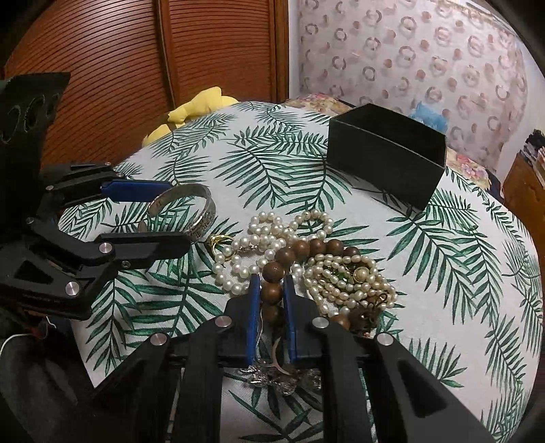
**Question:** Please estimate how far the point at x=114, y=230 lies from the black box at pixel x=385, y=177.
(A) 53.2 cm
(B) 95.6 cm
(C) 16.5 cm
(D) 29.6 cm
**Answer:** D

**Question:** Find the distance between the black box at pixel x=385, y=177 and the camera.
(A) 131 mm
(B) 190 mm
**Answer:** B

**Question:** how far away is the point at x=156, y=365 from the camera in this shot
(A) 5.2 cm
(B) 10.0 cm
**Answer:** A

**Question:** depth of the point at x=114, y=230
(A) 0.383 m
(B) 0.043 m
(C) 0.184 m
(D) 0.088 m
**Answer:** C

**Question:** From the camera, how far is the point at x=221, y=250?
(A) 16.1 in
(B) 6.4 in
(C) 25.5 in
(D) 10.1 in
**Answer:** B

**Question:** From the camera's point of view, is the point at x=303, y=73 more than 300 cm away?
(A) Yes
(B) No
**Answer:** B

